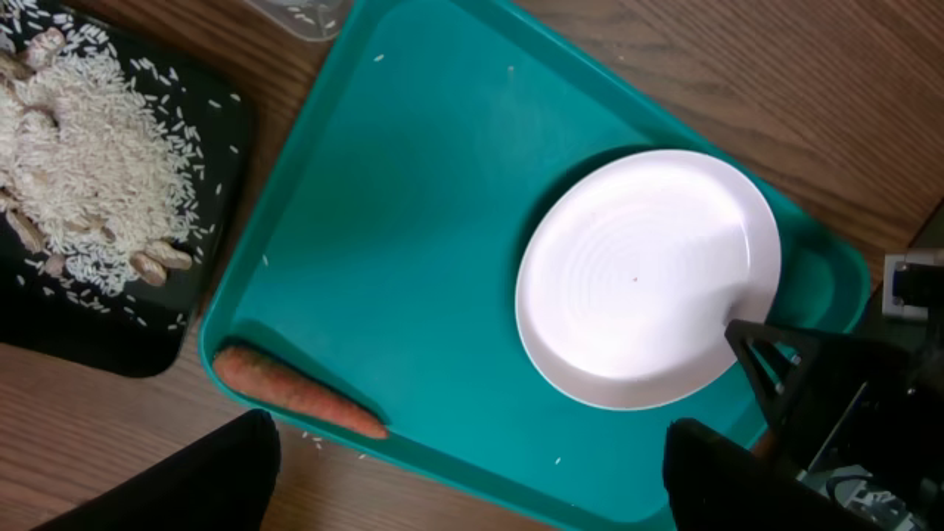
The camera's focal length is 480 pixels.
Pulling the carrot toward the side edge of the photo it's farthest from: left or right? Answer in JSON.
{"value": "right"}
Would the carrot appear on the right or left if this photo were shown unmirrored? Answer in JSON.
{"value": "left"}
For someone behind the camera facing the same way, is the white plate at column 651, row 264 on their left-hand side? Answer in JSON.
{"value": "no"}
